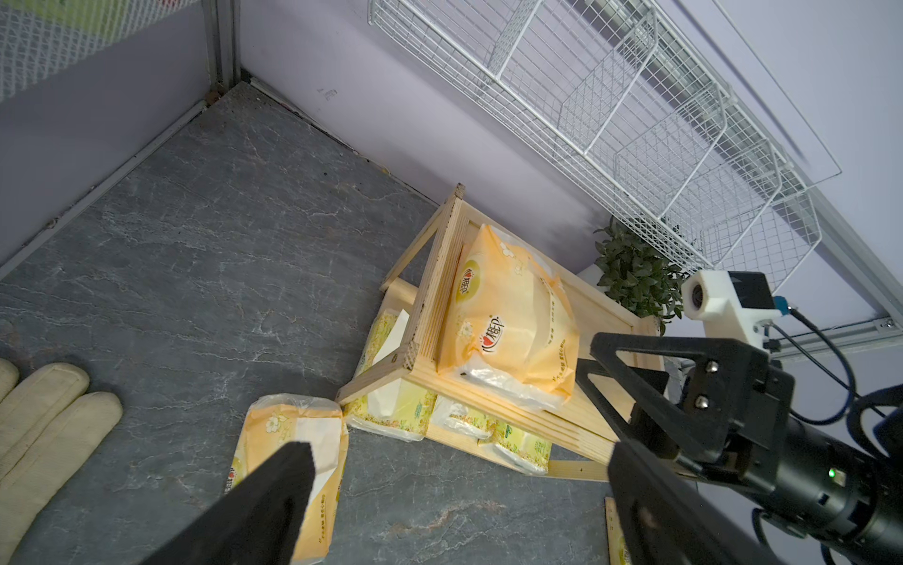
Q1. Q: lateral offset of the orange-yellow tissue pack @ [512, 336] from the end effector's fingertips. Use centimeters. No need to be exact.
A1. right 4 cm

Q2. In this picture, how far from the camera is the orange-yellow tissue pack @ [512, 336] (centimeters)? No need to be exact.
A2. 23 cm

